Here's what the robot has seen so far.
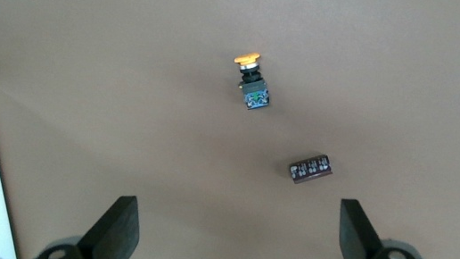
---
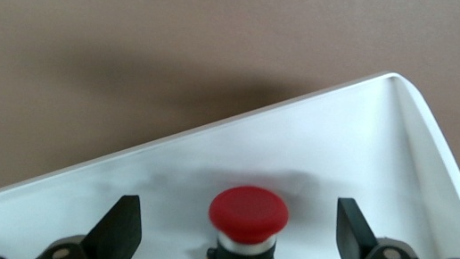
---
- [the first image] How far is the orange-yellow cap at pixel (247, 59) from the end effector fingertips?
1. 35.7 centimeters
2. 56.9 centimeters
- 1
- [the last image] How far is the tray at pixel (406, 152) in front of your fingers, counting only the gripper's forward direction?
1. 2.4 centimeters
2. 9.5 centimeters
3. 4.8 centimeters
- 1
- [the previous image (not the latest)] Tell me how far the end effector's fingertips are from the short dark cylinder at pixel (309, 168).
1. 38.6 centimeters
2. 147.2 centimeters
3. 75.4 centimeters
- 1
